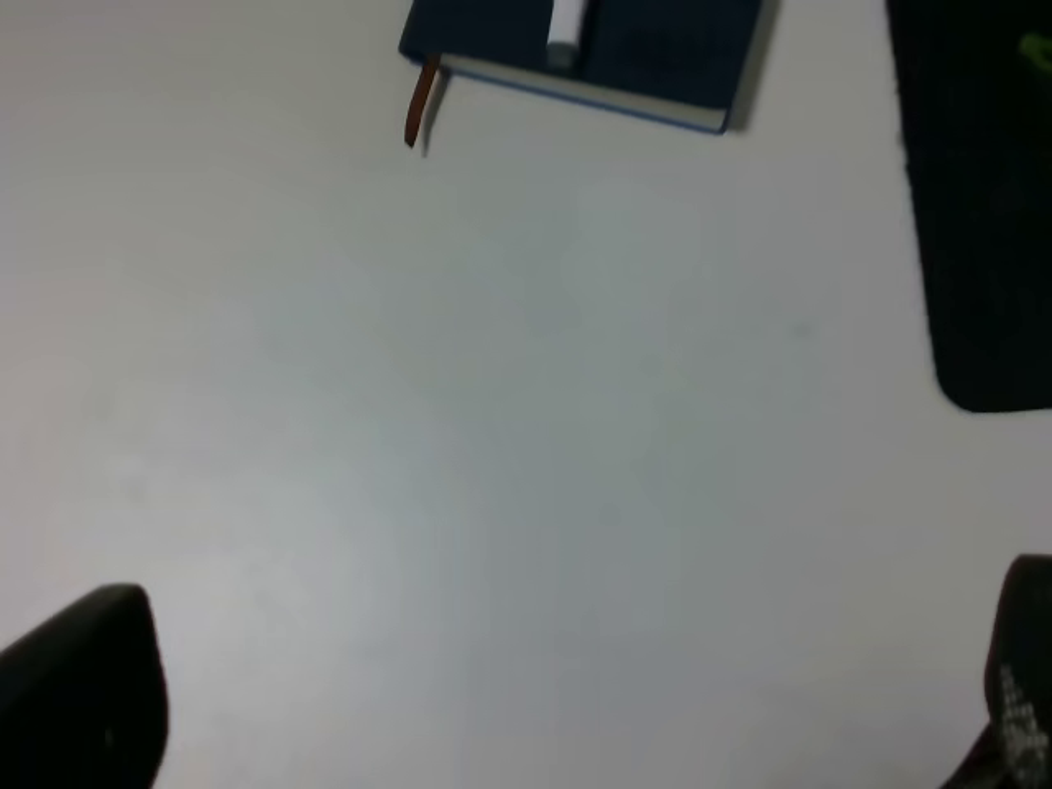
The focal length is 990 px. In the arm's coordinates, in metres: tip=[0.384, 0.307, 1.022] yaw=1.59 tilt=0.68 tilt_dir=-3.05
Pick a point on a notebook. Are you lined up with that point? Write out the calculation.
Notebook: pixel (658, 50)
Spot straight below the gripper: (584, 667)
Gap right in the image ≈ 0.039 m
Gap up in the image ≈ 0.263 m
Image right, in the arm's axes = (cos(yaw), sin(yaw)) = (cos(1.59), sin(1.59)) = (-0.019, 1.000)
Image up, in the arm's axes = (-sin(yaw), cos(yaw)) = (-1.000, -0.019)
Move = gap right · image right + gap up · image up = 0.039 · (-0.019, 1.000) + 0.263 · (-1.000, -0.019) = (-0.264, 0.034) m
Goal = tip + move = (0.384, 0.307) + (-0.264, 0.034) = (0.120, 0.341) m
Distance to move = √((-0.264)² + 0.034²) = 0.266 m
Lined up (within 0.02 m)? 0.266 ≥ 0.02, so no
